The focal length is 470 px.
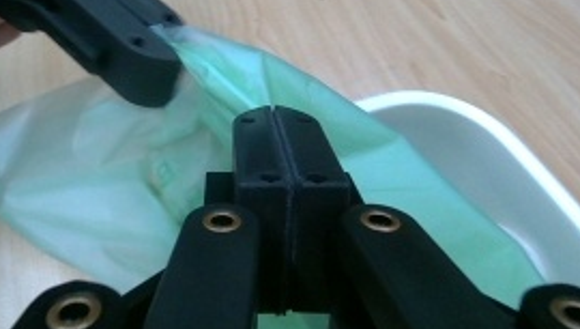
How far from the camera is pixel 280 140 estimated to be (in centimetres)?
9.7

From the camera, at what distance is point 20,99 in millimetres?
340

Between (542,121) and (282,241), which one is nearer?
(282,241)

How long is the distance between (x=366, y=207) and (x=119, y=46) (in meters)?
0.074

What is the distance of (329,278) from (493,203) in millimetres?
118

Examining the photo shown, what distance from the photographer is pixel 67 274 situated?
11.10 inches

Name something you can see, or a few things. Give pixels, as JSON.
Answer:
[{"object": "bag", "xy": [71, 181]}]

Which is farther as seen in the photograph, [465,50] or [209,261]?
[465,50]

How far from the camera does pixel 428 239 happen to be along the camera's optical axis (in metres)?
0.073

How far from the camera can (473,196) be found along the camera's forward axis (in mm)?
188

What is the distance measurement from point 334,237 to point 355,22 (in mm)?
358

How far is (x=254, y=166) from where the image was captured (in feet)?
0.282

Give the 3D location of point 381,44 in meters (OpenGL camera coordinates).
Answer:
(0.075, 0.101, -0.399)

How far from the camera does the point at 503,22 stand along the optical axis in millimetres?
422

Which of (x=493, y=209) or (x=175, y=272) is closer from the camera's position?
(x=175, y=272)

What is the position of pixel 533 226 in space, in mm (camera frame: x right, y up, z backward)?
(80, -20, -168)

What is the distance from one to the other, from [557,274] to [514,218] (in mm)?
21

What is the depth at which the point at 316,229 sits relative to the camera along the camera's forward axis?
0.273 feet
